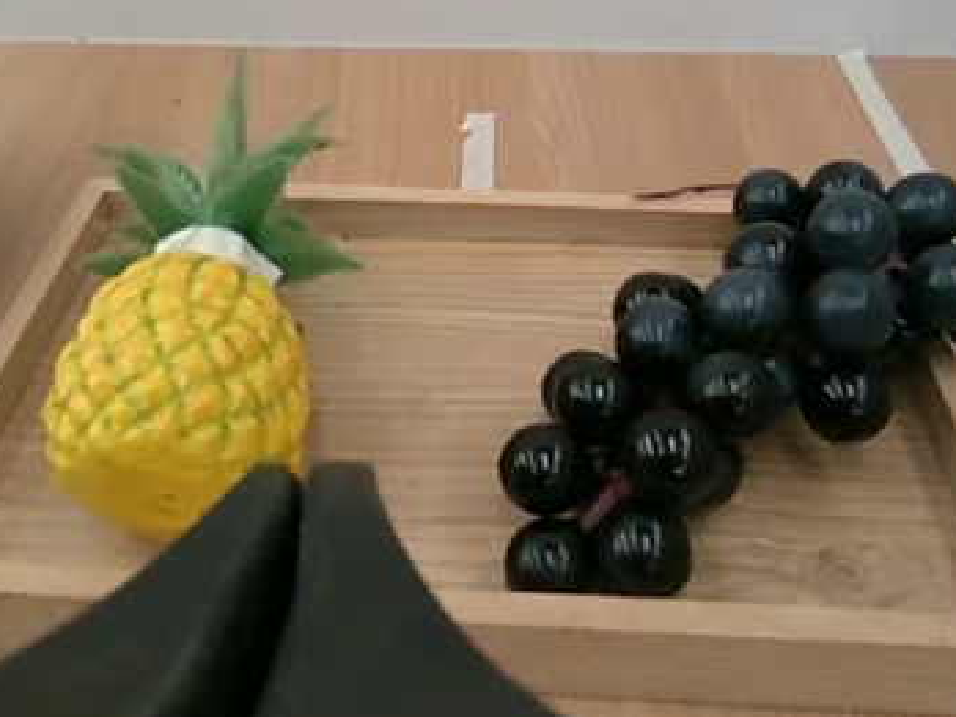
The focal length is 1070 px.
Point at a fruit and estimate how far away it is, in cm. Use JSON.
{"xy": [548, 550], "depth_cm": 23.4}
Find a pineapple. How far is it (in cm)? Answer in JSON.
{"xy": [182, 394], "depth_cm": 22.3}
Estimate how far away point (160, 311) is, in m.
0.238
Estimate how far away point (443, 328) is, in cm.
32.0
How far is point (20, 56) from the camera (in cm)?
48.9
